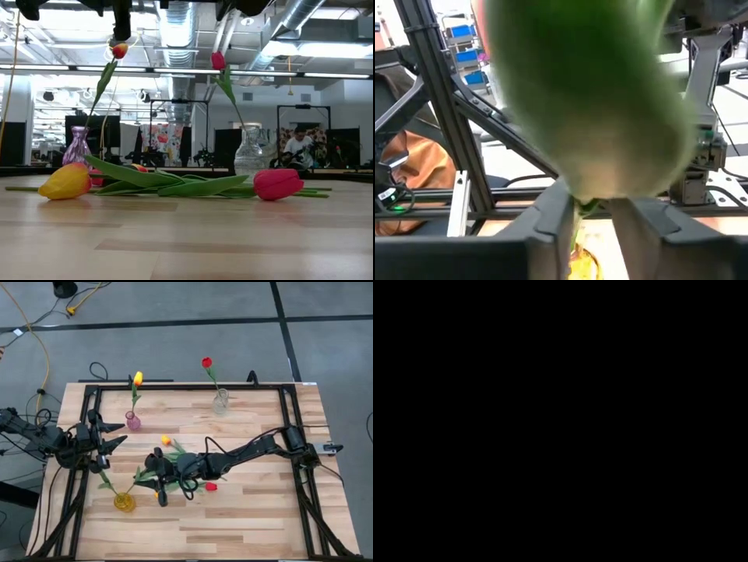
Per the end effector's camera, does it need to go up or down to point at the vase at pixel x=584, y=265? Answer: down
